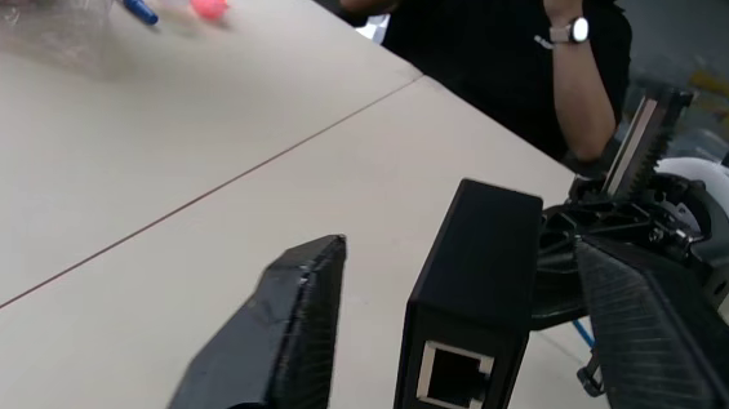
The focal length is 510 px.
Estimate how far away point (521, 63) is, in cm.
89.2
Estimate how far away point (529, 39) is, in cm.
89.0
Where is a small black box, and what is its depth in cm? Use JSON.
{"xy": [471, 341], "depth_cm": 8.8}
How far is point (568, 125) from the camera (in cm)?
85.1
